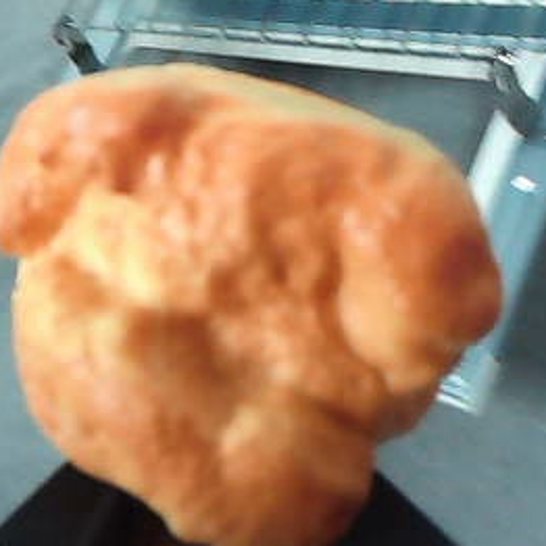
How much distance separates the camera from the golden-brown bread? Measure in mm. -> ~81 mm.
Any idea how wide the golden-brown bread is? Measure in mm. -> ~47 mm.
